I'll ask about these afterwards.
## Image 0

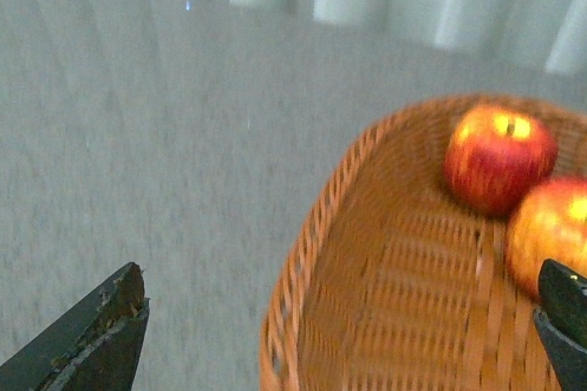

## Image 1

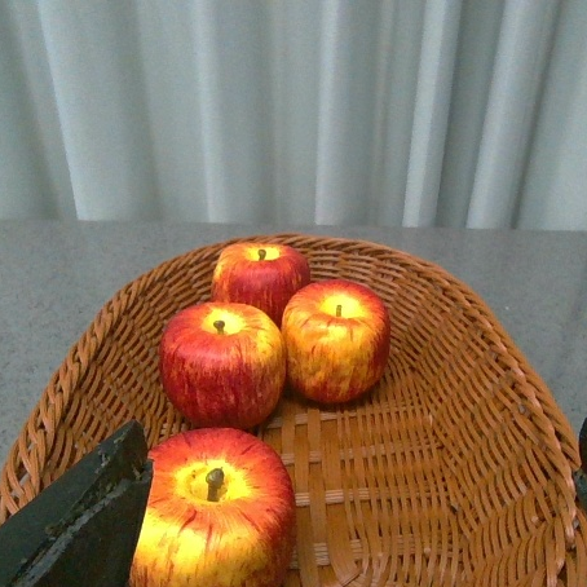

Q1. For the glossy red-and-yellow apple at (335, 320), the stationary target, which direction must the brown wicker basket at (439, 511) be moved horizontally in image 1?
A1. Left

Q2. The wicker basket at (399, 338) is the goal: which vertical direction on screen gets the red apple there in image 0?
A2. Down

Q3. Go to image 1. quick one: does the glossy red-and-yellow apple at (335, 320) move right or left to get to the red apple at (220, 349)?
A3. Left

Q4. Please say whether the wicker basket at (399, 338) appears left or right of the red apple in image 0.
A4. Left

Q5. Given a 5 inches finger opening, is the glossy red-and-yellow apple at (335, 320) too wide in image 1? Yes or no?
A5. No

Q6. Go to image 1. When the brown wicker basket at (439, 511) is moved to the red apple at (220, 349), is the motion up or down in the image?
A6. Up

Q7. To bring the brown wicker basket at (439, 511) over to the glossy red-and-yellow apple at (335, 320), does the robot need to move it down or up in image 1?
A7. Up

